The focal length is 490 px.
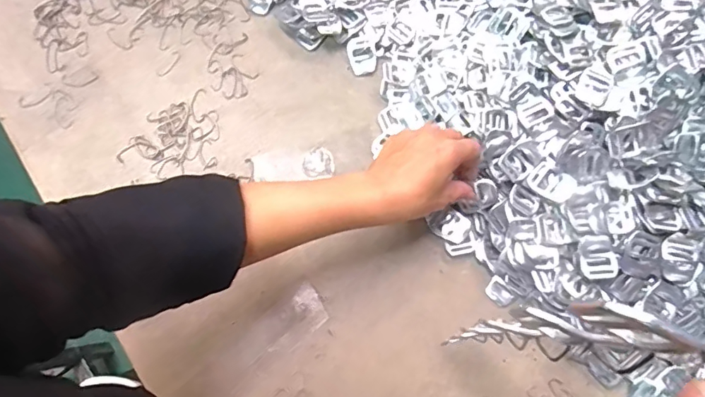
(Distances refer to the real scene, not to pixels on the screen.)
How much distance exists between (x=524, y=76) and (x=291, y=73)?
0.243m

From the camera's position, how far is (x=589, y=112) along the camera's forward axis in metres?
0.440

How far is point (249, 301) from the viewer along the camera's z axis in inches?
18.38

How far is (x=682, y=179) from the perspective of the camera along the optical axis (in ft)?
1.364

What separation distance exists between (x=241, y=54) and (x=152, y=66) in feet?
0.322

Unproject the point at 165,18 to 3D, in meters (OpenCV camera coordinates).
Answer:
(-0.212, -0.204, 0.551)

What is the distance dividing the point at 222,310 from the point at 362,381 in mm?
148

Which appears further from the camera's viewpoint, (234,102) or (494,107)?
(234,102)

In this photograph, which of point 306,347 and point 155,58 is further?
point 155,58

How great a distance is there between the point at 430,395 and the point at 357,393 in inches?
2.61

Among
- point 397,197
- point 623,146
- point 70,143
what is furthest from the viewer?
point 70,143

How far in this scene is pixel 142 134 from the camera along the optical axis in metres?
0.510

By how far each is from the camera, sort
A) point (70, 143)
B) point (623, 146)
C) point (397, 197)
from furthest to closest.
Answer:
point (70, 143) → point (623, 146) → point (397, 197)

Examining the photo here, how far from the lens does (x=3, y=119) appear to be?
1.700 ft

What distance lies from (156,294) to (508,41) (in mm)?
397

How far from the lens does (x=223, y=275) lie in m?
0.335

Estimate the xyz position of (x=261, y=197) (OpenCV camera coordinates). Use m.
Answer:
(-0.062, -0.001, 0.334)

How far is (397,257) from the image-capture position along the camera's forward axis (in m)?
0.476

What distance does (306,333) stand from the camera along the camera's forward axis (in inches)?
18.03

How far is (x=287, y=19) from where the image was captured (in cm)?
53.2

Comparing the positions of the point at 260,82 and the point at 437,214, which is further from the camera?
the point at 260,82

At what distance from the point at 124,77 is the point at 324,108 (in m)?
0.223

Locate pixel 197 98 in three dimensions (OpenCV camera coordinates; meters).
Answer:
(-0.166, -0.107, 0.522)
